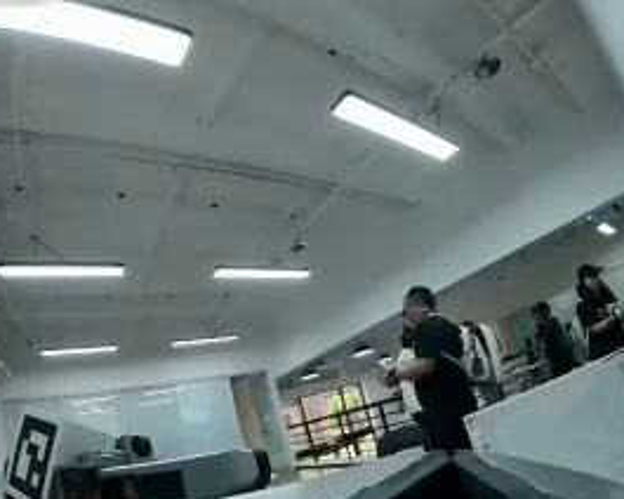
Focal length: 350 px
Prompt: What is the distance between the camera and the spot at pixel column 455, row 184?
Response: Approx. 410.4 centimeters.

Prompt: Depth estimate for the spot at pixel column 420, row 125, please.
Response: Approx. 262.6 centimeters.

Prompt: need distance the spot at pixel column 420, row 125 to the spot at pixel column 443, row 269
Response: Approx. 218.1 centimeters.

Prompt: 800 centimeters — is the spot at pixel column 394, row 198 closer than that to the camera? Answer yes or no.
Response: Yes.

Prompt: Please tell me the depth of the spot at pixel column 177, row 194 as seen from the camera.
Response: Approx. 399.2 centimeters.

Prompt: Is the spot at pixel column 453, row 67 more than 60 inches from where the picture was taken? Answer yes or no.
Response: Yes.

